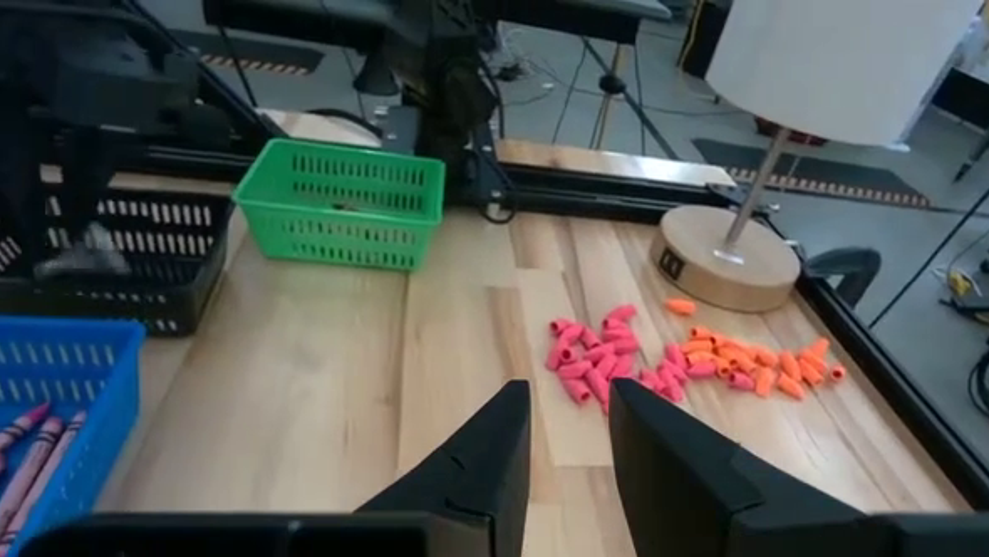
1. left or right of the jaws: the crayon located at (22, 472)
left
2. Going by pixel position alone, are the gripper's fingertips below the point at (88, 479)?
no
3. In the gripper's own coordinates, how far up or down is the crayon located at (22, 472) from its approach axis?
0.112 m down
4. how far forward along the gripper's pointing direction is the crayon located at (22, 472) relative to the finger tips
0.121 m
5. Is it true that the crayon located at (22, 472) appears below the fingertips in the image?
yes
